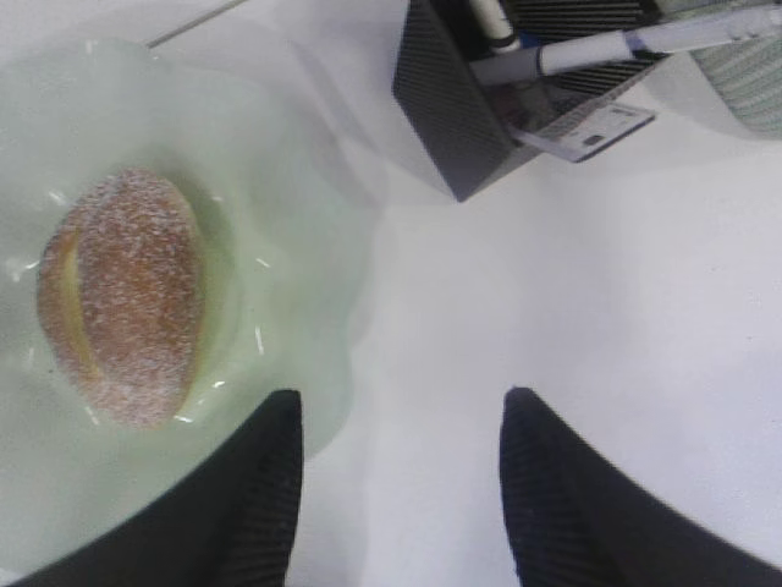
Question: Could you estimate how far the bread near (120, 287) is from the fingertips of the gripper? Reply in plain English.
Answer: From the end effector fingertips to the bread near (120, 287) it is 16.3 cm.

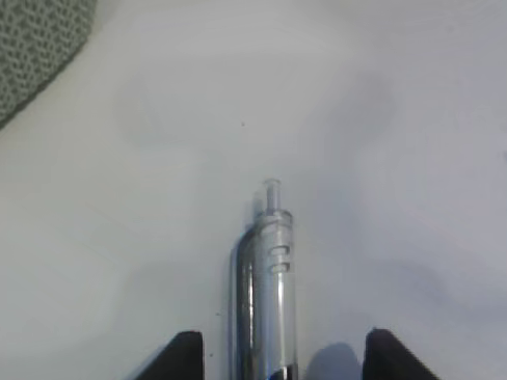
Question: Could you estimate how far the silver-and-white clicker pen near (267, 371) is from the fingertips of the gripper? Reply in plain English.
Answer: From the end effector fingertips to the silver-and-white clicker pen near (267, 371) it is 0.4 cm.

